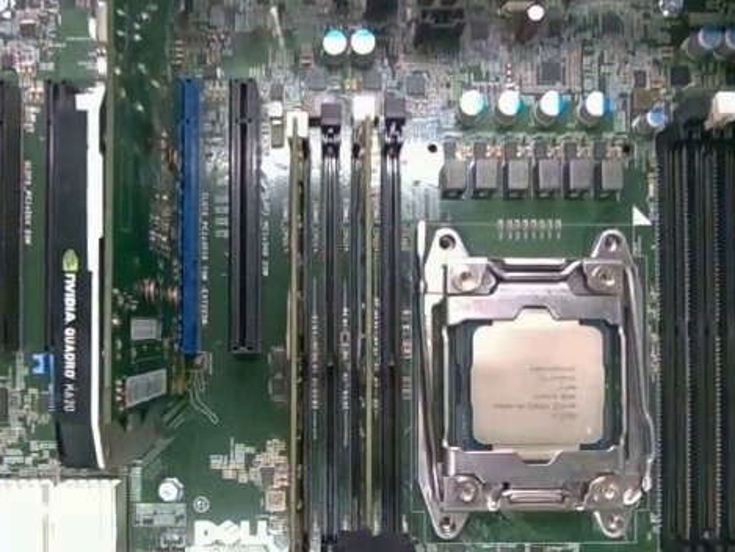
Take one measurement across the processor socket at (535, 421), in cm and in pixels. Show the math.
Physical span ≈ 8.2 cm
Endpoints: (535, 259), (535, 510)
Apparent span = 510 - 259 = 251 px
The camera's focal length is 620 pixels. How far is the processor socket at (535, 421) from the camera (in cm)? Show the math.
Depth = focal length · physical span / apparent span = 620 · 8.2 / 251 = 20.3 cm
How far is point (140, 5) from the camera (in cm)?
15.6
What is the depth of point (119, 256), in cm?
14.4
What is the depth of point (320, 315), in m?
0.207
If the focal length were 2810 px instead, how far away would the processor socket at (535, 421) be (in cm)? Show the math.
Depth = focal length · physical span / apparent span = 2810 · 8.2 / 251 = 91.8 cm
